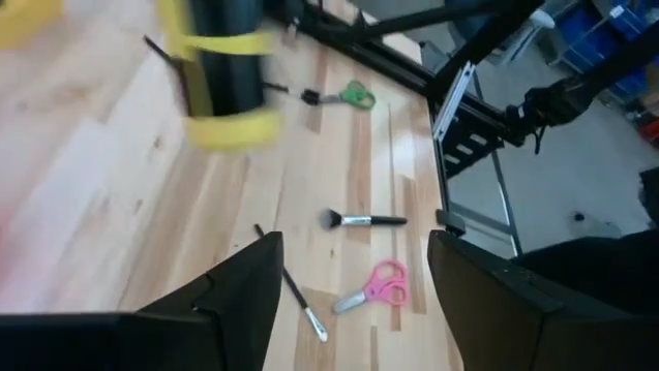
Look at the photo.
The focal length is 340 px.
Looking at the spot at <496, 126> and the bottle @ <221, 72>, what sits nearer the lens is the bottle @ <221, 72>.
From the lens, the spot at <545, 41> is about 397.1 cm away.
Between the spot at <16, 249> and the spot at <308, 159>, the one more in the foreground is the spot at <16, 249>.
distance from the bottle @ <221, 72> to the spot at <443, 268> is roughly 10.0 cm
